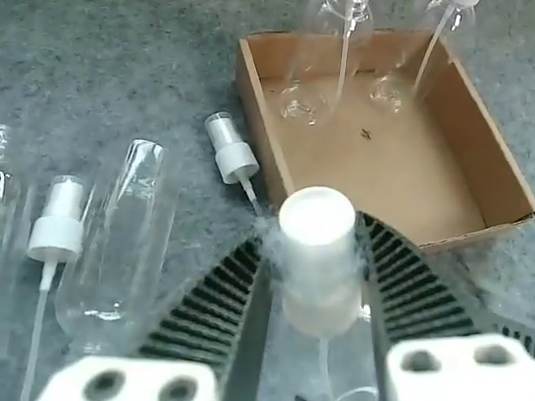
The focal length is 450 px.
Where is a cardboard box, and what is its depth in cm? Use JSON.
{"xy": [433, 170], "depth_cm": 29.7}
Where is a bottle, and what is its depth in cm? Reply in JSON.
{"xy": [314, 73], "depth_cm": 30.4}
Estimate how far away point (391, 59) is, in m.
0.330
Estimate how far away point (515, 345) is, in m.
0.078
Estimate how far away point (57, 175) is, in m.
0.236
